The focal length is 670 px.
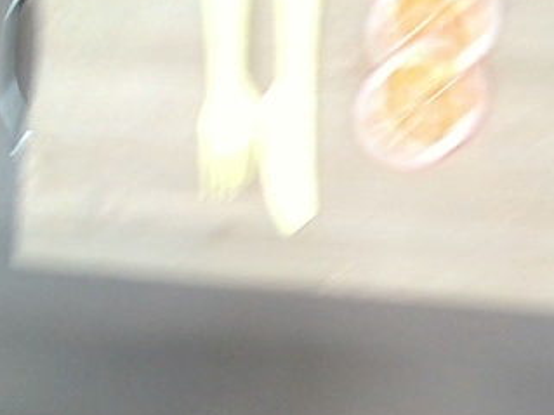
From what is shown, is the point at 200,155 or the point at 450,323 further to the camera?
the point at 200,155

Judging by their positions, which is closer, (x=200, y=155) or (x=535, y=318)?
(x=535, y=318)

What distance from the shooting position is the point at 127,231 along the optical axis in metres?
0.389

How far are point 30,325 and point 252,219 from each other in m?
0.147

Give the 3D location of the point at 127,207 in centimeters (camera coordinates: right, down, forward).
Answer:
(-8.2, 0.0, 38.9)

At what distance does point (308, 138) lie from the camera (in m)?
0.361

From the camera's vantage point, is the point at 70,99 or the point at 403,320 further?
the point at 70,99

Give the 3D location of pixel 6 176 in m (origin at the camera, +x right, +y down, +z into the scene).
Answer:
(-0.155, -0.018, 0.411)

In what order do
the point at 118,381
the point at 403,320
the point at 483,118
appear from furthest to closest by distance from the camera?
1. the point at 118,381
2. the point at 403,320
3. the point at 483,118

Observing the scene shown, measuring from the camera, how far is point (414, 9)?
34.4 centimetres

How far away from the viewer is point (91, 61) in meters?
0.395

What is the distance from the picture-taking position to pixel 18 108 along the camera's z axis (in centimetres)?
40.8

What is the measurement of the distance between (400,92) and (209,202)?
0.119 metres

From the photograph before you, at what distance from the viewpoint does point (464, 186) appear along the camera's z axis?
338 mm

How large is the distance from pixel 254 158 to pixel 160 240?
70 mm

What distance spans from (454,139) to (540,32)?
0.230ft

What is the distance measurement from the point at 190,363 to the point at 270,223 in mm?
92

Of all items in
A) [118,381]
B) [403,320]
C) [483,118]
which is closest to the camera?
[483,118]

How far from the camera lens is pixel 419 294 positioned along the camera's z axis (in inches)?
13.68

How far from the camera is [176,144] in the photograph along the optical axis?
38.1 centimetres

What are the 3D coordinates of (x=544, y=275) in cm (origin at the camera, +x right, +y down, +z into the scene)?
(13.6, 3.5, 32.8)

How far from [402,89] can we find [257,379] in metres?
0.176

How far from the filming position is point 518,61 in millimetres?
331
